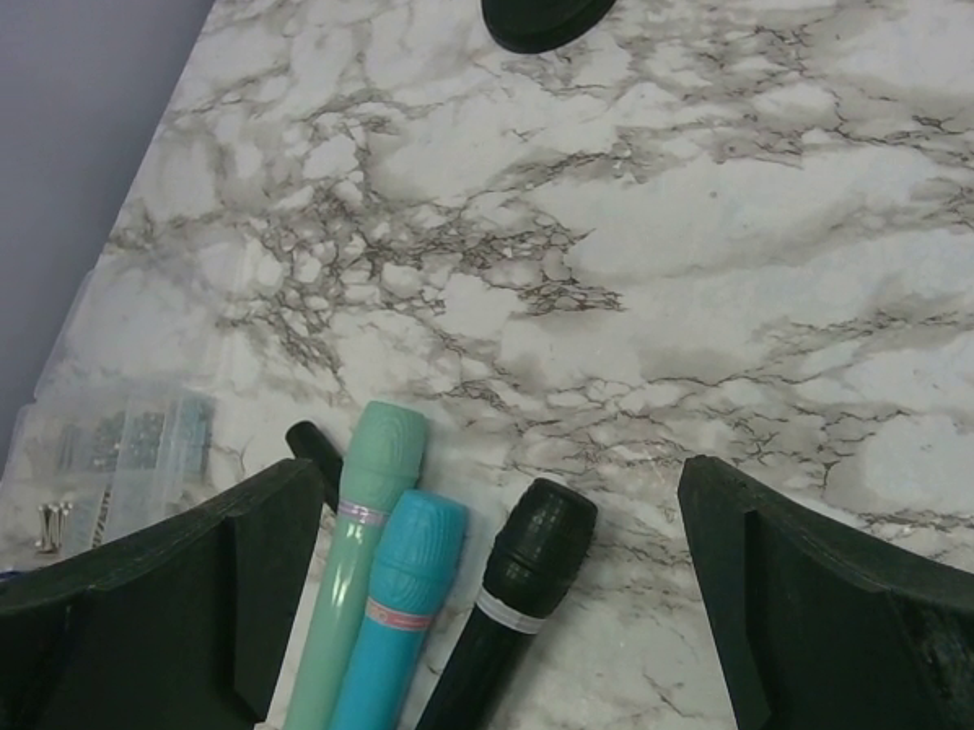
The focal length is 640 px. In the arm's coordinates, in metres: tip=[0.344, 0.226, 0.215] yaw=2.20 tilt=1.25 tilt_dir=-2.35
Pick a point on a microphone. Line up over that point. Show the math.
Microphone: at (417, 553)
Where the gripper would land: (683, 549)
Error right in the picture: about -0.131 m
Error up in the picture: about 0.002 m
Picture right, in the arm's axes = (cos(yaw), sin(yaw)) = (cos(2.20), sin(2.20)) = (-0.589, 0.808)
Picture up, in the arm's axes = (-sin(yaw), cos(yaw)) = (-0.808, -0.589)
Move = error right * picture right + error up * picture up = -0.131 * (-0.589, 0.808) + 0.002 * (-0.808, -0.589) = (0.076, -0.107) m
Goal = tip + move = (0.344, 0.226) + (0.076, -0.107) = (0.420, 0.119) m
Distance to move = sqrt(0.076^2 + (-0.107)^2) = 0.131 m
Lined up already (within 0.02 m)? 0.131 >= 0.02, so no
